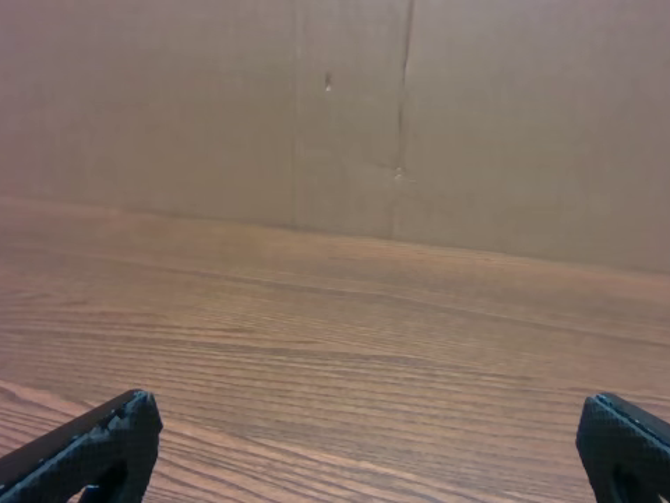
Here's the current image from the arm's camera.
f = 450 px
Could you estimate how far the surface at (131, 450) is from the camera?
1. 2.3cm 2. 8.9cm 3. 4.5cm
2.
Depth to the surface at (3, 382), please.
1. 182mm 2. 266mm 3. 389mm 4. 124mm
3.
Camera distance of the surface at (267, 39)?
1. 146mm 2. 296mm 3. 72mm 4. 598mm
4.
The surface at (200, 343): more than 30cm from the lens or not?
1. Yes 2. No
1.
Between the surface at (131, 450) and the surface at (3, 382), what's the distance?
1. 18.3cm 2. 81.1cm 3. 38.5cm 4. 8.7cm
3.
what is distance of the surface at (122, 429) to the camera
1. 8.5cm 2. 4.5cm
1.
